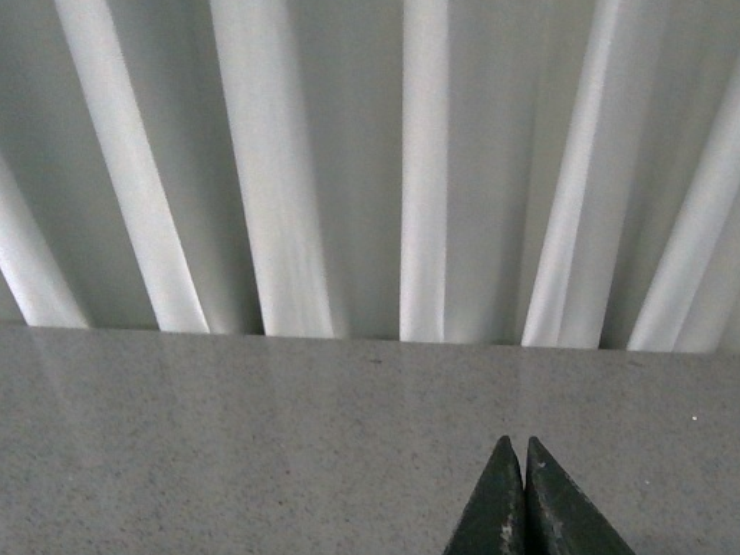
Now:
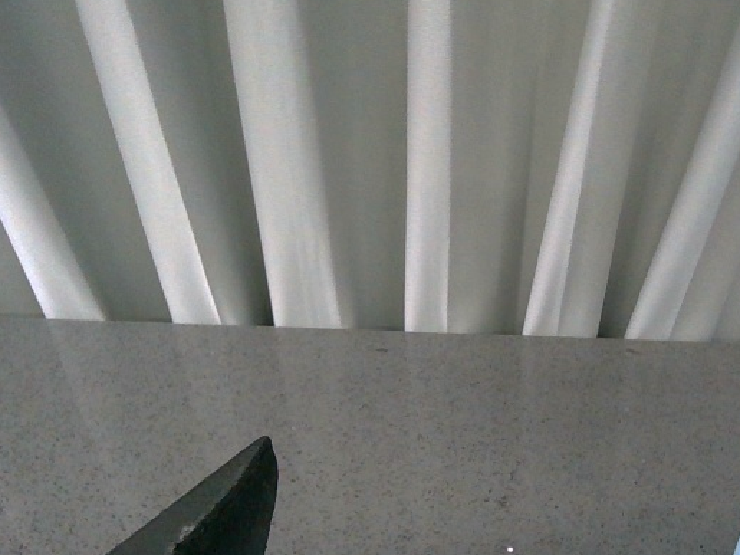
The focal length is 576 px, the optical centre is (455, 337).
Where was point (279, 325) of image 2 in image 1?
[269, 334]
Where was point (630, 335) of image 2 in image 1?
[632, 346]
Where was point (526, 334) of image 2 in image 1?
[525, 345]
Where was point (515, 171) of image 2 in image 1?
[514, 177]
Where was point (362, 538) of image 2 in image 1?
out of view
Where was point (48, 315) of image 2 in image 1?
[29, 322]
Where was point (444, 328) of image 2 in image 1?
[441, 338]
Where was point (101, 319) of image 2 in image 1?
[84, 327]
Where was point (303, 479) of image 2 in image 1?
[292, 501]
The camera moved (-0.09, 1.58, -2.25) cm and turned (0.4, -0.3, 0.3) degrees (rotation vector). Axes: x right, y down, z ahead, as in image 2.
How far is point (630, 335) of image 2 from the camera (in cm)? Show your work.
In image 1: (632, 346)
Lens distortion: small
With the camera's turn undone = (632, 346) rotated by (-0.4, 0.3, -0.3) degrees = (635, 349)
Shift in y = 349 - 335 = 14 px
Pixels from centre = 349 - 337 = 12 px
Depth = (focal length * move down - pixels from centre * move ahead) / shift = (576 * 1.58 - 12 * (-2.25)) / 14 = (910.08 - (-27)) / 14 = 937.08 / 14 = 66.9 cm
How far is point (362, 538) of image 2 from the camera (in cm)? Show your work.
In image 1: out of view, so can't triangulate
Depth by eye ≈ 42.4 cm
